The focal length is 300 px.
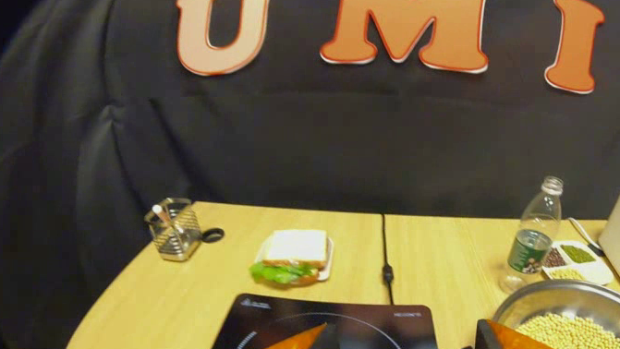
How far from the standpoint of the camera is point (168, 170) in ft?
2.868

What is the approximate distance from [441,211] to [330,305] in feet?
1.486

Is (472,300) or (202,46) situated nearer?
(472,300)

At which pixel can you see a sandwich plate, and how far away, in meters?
(293, 258), 0.489 meters

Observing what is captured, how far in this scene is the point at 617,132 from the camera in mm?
433

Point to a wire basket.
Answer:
(170,235)

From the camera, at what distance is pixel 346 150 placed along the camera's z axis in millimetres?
693

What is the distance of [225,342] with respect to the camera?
31.9 cm

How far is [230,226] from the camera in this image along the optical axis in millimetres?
683

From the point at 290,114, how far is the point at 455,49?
404 millimetres

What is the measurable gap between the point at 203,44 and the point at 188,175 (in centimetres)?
43.5

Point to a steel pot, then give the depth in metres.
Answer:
(550, 296), 0.274 metres

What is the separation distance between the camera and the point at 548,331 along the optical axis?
9.63 inches

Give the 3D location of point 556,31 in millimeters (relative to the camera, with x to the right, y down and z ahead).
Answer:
(494, -386, 406)

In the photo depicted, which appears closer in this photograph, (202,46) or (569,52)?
(569,52)

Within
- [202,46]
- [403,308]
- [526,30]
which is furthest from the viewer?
[202,46]

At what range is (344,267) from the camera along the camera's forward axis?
0.517 m

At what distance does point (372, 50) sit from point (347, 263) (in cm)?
49.5

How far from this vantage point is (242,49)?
63.6cm

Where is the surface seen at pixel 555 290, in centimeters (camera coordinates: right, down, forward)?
(32.7, 18.4, 27.1)
